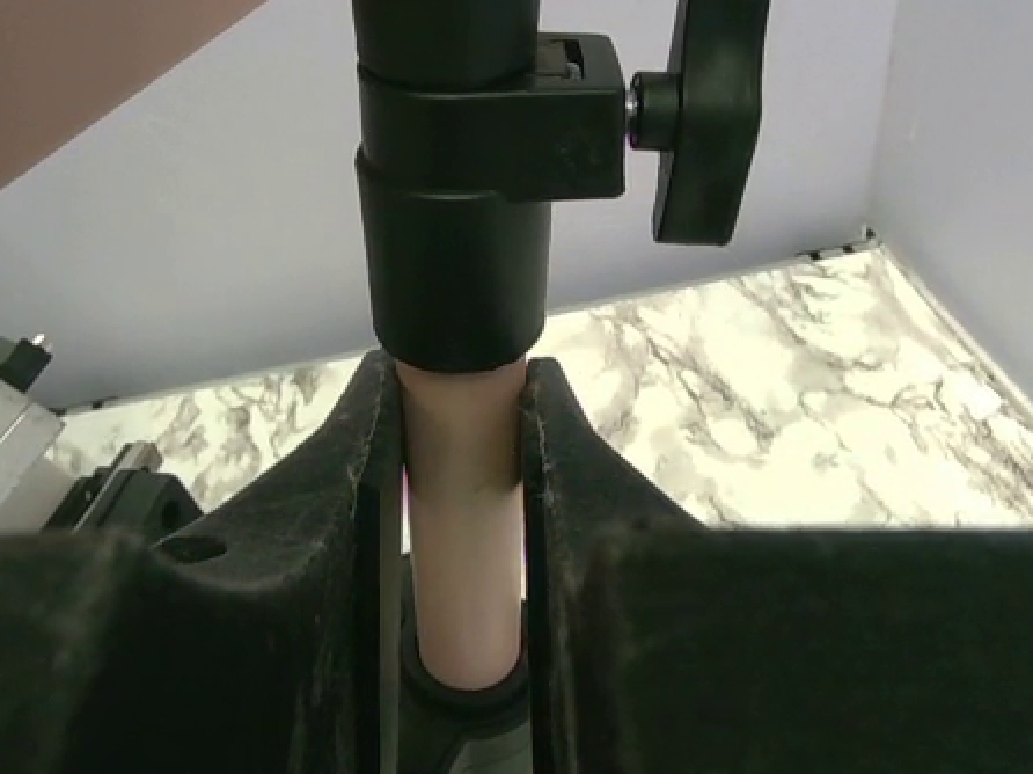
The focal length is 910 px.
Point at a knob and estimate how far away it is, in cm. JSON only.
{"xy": [691, 112], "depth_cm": 10.8}
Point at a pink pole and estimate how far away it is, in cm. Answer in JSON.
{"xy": [466, 510], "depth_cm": 13.3}
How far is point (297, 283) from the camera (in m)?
0.72
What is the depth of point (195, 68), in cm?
60.3
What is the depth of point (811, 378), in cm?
64.5
